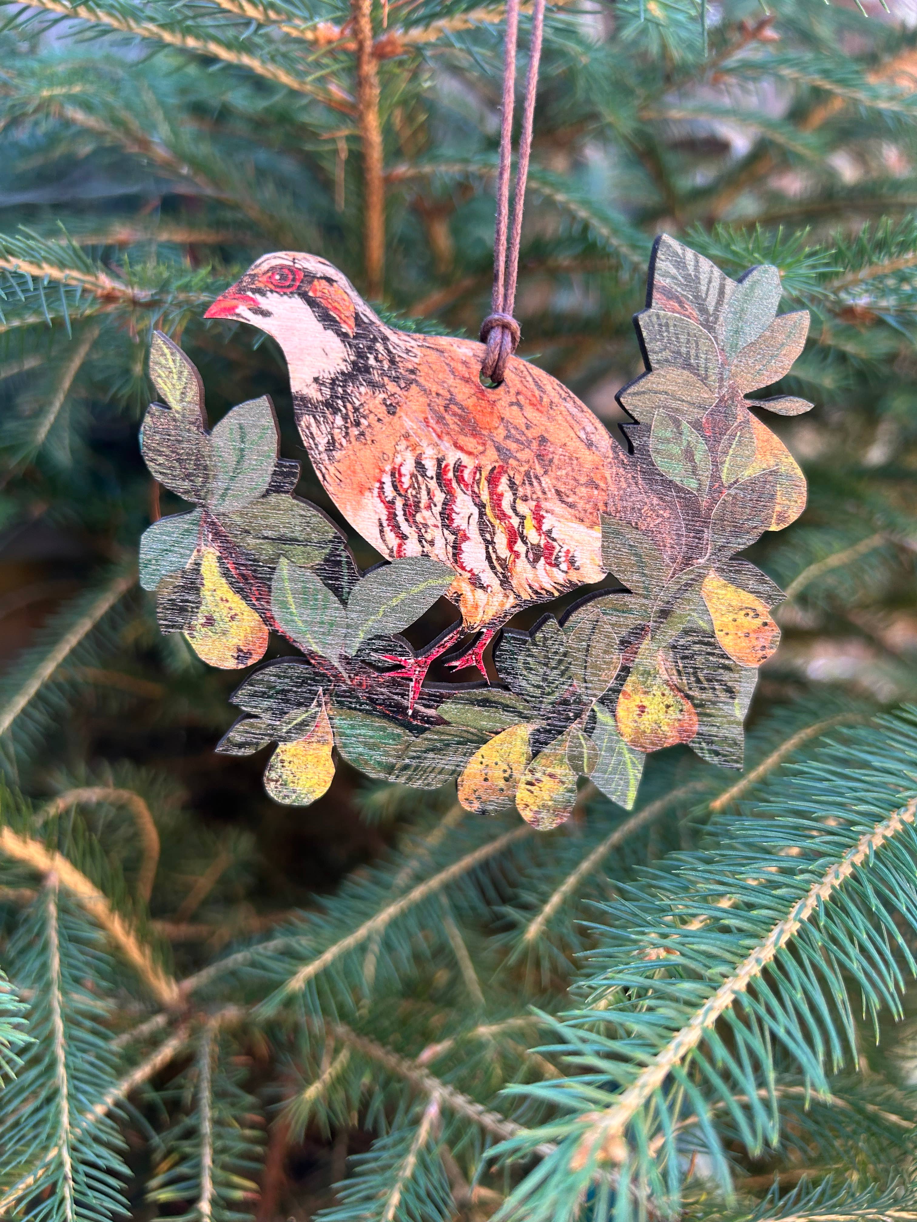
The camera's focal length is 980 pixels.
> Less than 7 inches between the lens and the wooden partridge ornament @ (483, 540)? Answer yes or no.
Yes.
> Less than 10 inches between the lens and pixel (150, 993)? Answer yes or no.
Yes.
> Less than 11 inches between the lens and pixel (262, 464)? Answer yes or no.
Yes.
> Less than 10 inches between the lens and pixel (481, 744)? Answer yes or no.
Yes.
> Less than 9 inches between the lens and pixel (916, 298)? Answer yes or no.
Yes.
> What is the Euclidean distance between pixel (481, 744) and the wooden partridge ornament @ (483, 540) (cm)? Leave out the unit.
3.0
